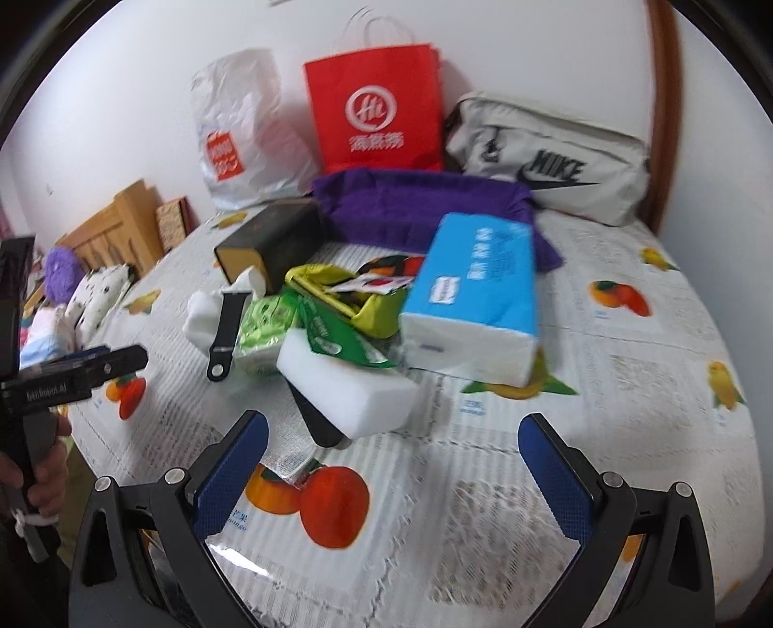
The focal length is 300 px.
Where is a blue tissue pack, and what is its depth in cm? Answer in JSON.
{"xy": [468, 317], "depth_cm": 17.6}
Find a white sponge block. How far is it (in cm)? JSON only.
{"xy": [363, 400], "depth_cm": 15.0}
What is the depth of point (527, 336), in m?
0.166
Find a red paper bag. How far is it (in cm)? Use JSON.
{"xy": [377, 103], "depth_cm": 40.5}
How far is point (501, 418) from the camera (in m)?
0.183
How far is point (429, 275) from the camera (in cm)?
20.7
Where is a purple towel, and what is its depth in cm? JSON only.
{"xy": [379, 208], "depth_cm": 42.6}
